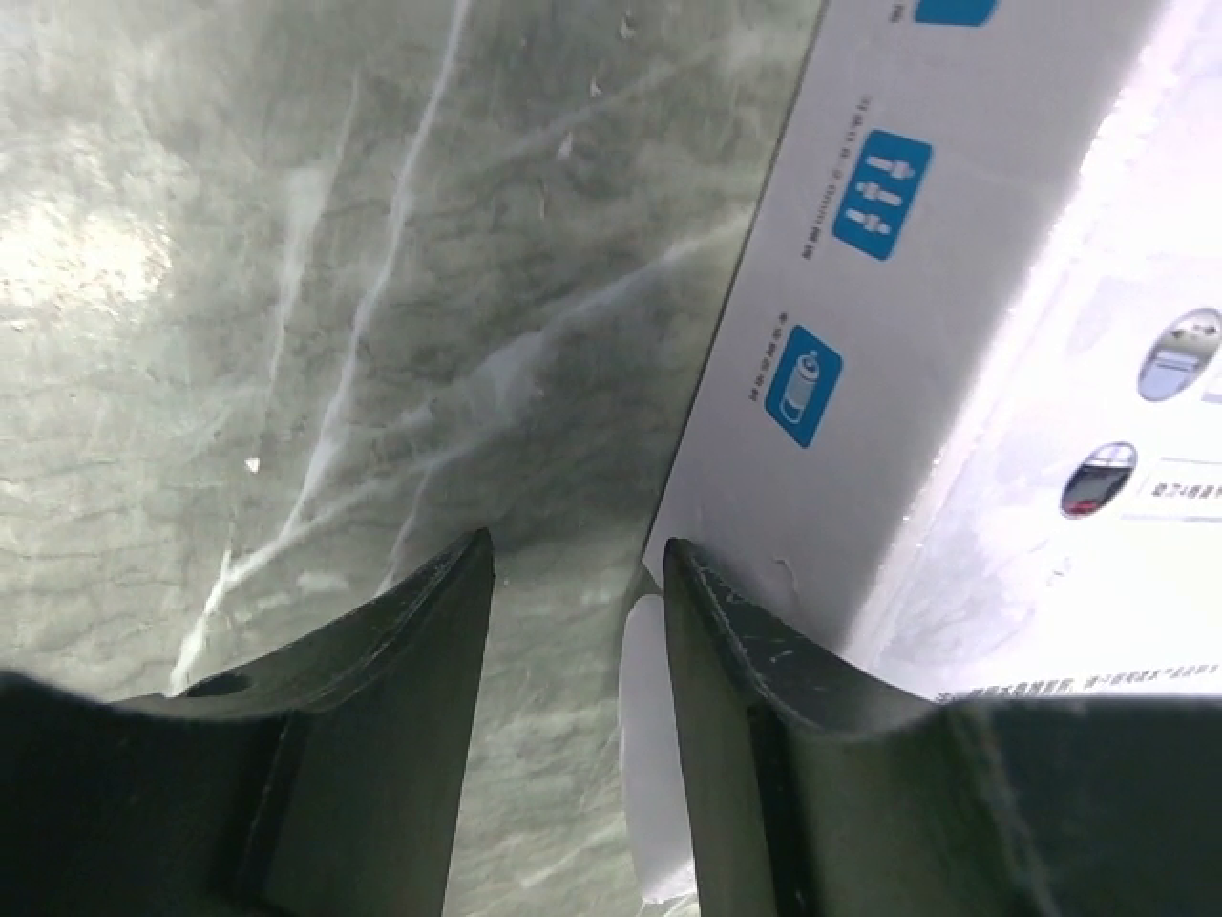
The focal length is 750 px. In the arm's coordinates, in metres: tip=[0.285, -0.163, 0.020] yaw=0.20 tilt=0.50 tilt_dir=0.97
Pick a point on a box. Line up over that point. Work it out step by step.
Box: at (948, 459)
Where the gripper would land: (561, 522)
Gap right in the picture ~ 0.031 m
Gap up in the picture ~ 0.045 m
Picture right, in the arm's axes = (cos(yaw), sin(yaw)) = (cos(0.20), sin(0.20)) = (0.980, 0.199)
Picture up, in the arm's axes = (-sin(yaw), cos(yaw)) = (-0.199, 0.980)
Move = gap right * picture right + gap up * picture up = 0.031 * (0.980, 0.199) + 0.045 * (-0.199, 0.980) = (0.021, 0.050) m
Goal = tip + move = (0.285, -0.163) + (0.021, 0.050) = (0.306, -0.113) m
Length of the move = sqrt(0.021**2 + 0.050**2) = 0.054 m
Lined up already (within 0.02 m)? 0.054 >= 0.02, so no
